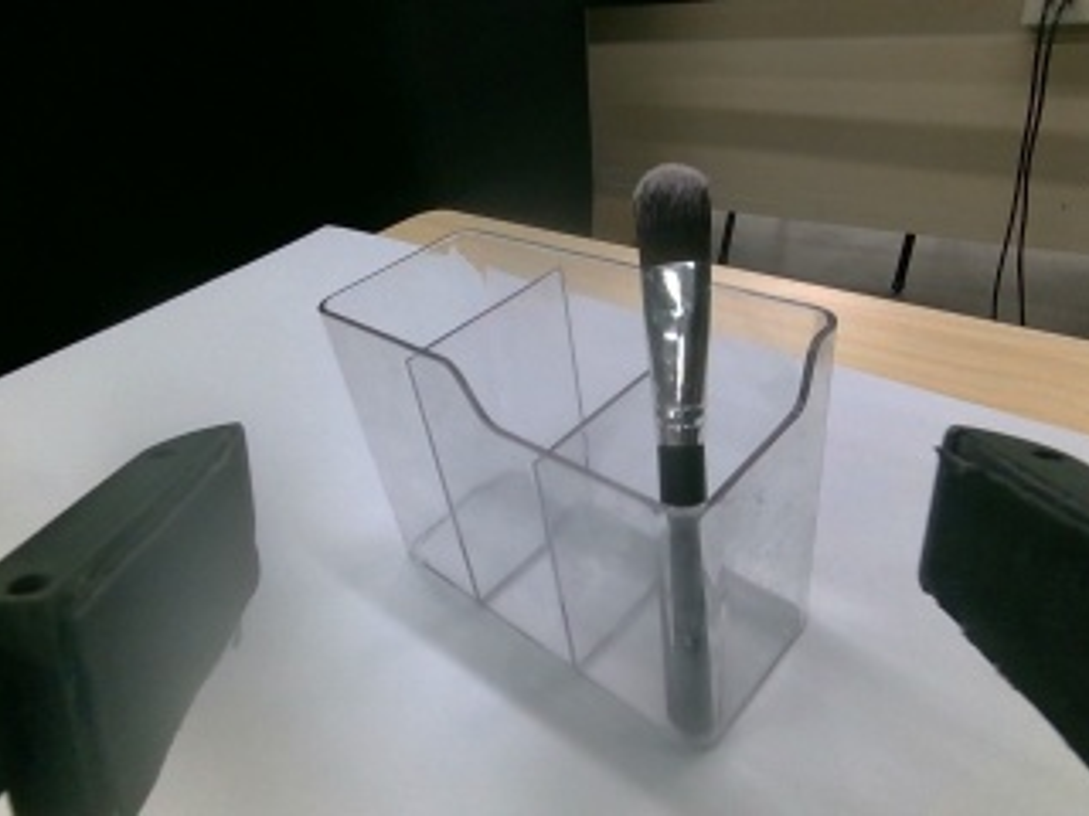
**Distance from the makeup brush at (672, 195) to the silver ferrule at (672, 280) in mm?**
20 millimetres

**how wide the silver ferrule is?
1) 13 millimetres
2) 28 millimetres**
1

